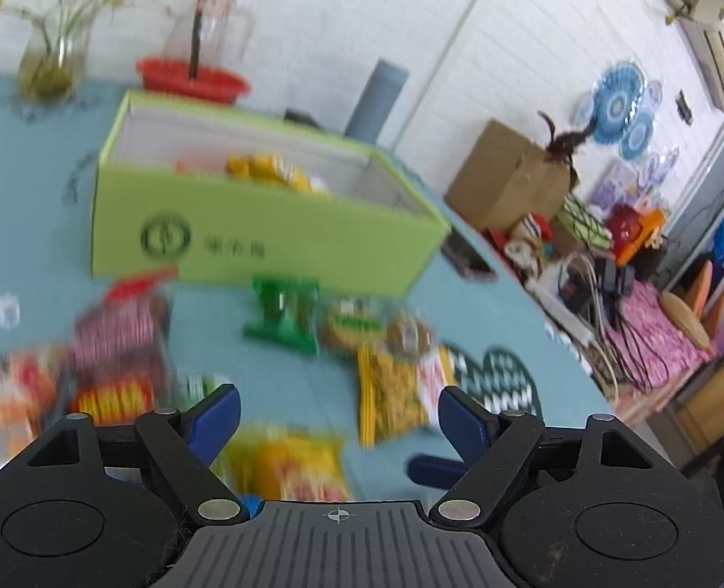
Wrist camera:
Checking: how far is the teal tablecloth at (7, 183) from my camera right now?

Roughly 25.7 cm.

For this photo, is pixel (138, 156) or the green box at (248, 237) closer to the camera?

The green box at (248, 237).

Need the farther of the yellow-and-white packet at (393, 390) and the red striped packet at (120, 358) from the camera.

The yellow-and-white packet.

